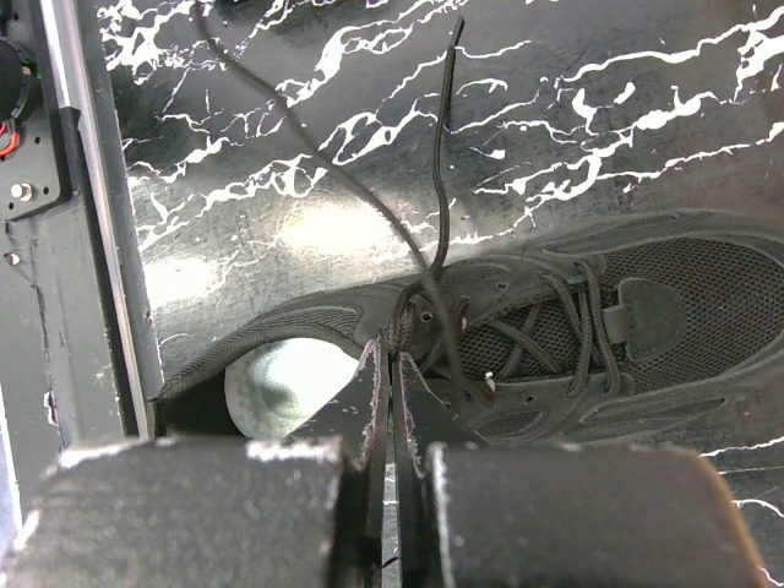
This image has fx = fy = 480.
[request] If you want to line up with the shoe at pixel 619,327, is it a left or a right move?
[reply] right
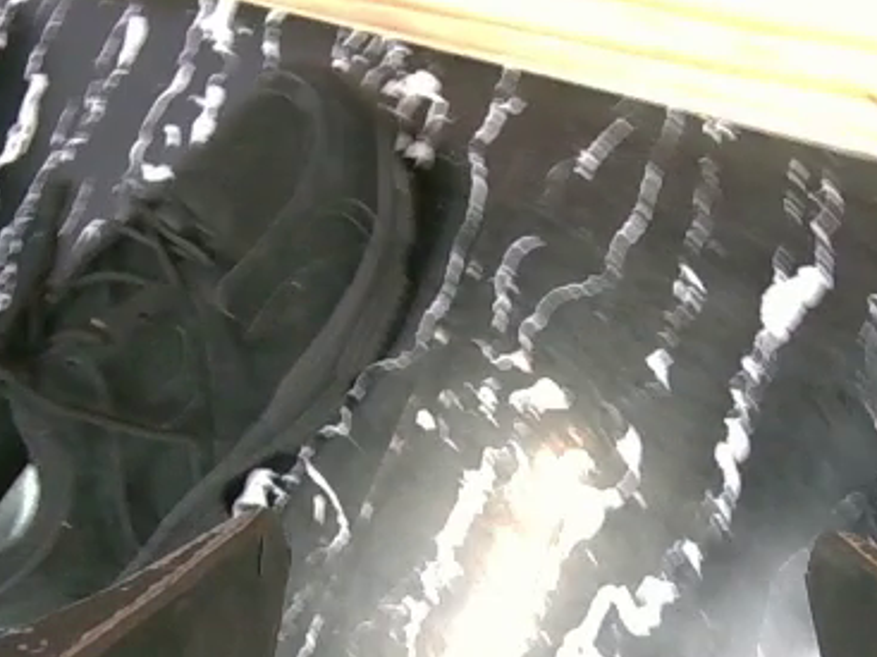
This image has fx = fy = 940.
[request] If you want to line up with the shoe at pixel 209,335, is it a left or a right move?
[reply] left
